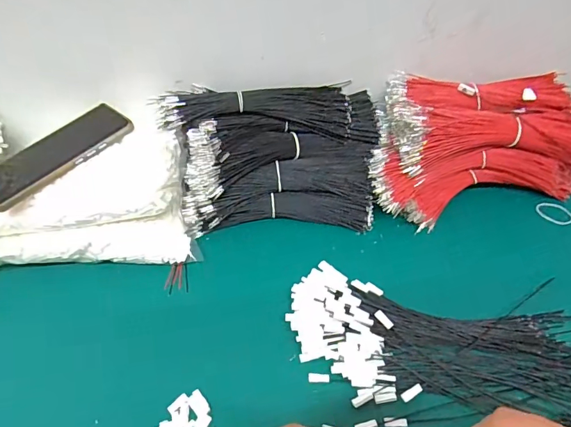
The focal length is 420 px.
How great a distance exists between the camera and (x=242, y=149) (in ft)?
1.652

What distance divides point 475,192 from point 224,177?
12.42 inches

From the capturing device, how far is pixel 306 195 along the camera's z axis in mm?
508

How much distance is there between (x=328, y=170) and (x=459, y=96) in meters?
0.179

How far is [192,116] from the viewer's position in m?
0.495

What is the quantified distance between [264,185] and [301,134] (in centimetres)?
8.2

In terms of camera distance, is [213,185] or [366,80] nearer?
[213,185]

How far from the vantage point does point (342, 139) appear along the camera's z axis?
0.525 metres

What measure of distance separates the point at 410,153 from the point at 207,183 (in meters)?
0.238

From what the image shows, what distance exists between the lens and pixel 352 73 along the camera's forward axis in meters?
0.552

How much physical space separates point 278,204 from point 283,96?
0.439 ft

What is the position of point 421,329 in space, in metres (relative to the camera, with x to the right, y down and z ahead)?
(0.134, 0.115, 0.414)

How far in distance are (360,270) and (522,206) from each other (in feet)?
0.744

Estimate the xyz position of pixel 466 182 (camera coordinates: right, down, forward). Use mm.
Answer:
(223, -38, 516)

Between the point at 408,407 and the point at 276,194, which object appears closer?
the point at 408,407

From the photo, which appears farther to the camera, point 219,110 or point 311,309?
point 219,110

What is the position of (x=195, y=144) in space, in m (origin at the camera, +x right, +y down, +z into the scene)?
(-0.107, -0.082, 0.500)

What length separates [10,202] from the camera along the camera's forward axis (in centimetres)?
43.5

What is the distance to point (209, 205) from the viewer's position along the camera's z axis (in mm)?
495

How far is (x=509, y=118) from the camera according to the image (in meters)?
0.473

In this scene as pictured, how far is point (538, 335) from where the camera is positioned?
408mm

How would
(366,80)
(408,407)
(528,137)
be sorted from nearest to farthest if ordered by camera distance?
1. (408,407)
2. (528,137)
3. (366,80)

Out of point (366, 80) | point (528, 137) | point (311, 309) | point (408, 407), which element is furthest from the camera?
point (366, 80)
